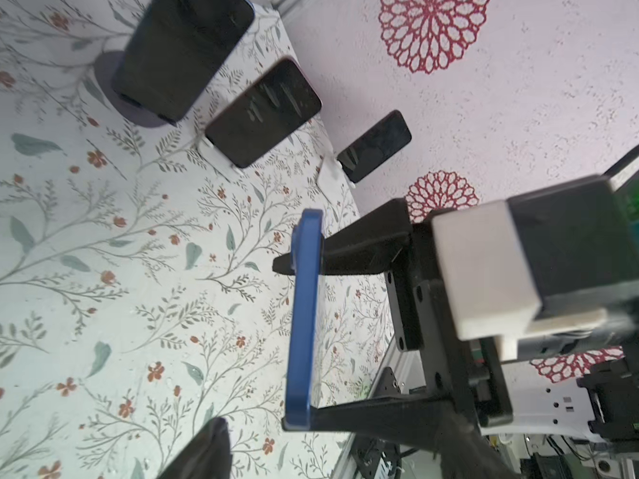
Aligning the TCP with the phone near (305, 313) requires a shift to the left.
Ignoring sideways offset, the phone near (305, 313) is ahead of the fingertips along the approach axis by 3.0 cm.
In the camera picture, the jaws need to travel toward the phone near (305, 313) by going up.
